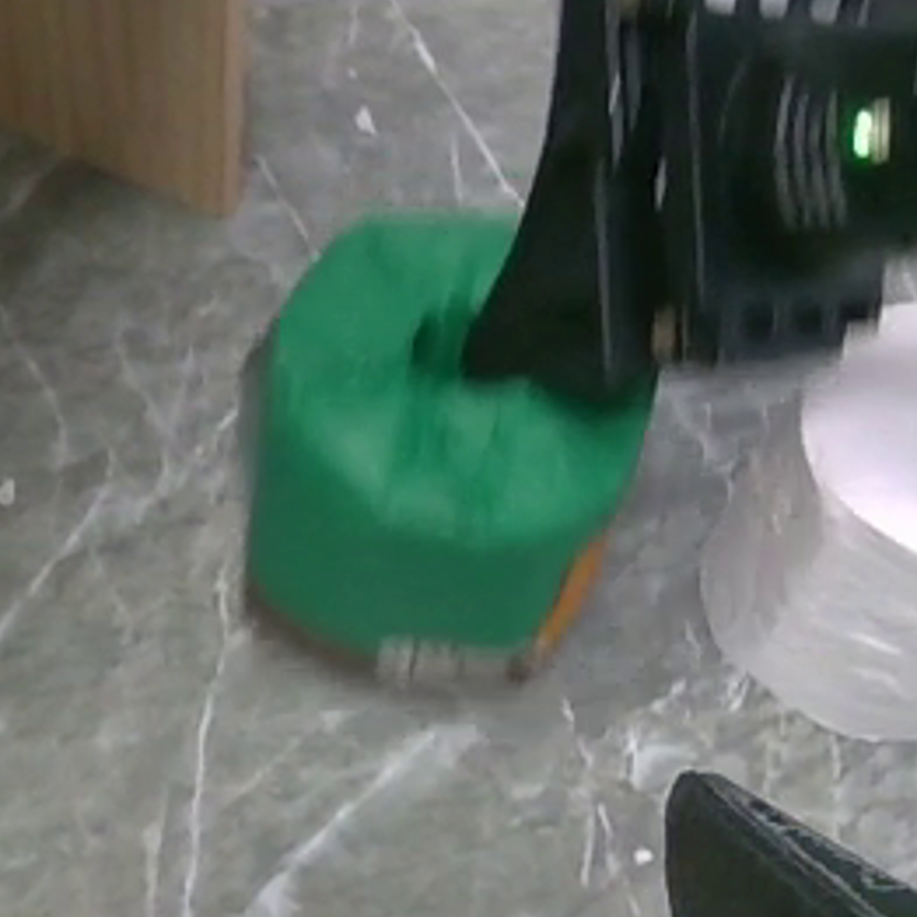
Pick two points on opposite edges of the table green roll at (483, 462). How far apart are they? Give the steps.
Physical size ≈ 11.1 cm
Opposite edges: (248, 373), (614, 513)
Apparent size = √((614 - 248)² + (513 - 373)²) = 392 px
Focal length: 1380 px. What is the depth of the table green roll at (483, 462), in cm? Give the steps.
Depth = focal length · physical size / apparent size = 1380 · 11.1 / 392 = 39.1 cm
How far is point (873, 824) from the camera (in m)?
0.463
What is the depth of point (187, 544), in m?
0.496
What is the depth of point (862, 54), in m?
0.287
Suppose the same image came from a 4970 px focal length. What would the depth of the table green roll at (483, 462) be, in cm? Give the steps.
Depth = focal length · physical size / apparent size = 4970 · 11.1 / 392 = 140.7 cm
